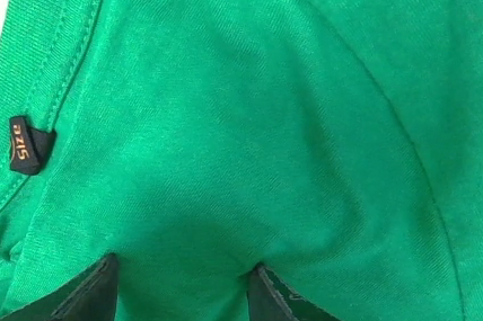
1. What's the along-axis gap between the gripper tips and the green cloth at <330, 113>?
23mm.
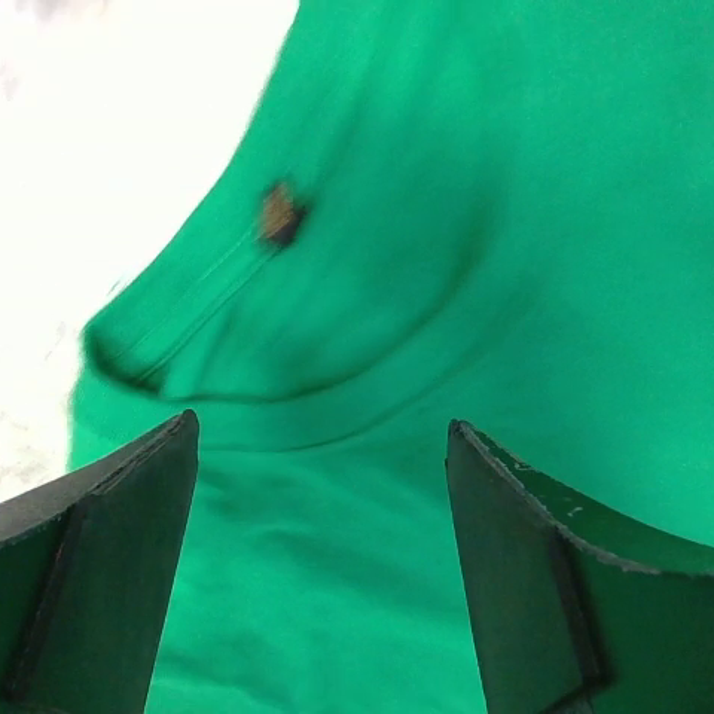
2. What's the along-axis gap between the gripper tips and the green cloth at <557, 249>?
57mm.
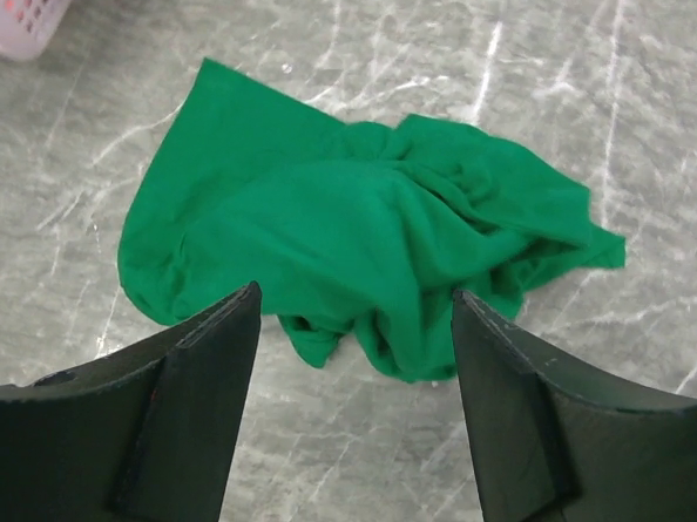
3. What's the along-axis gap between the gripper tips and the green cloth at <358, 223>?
102mm.
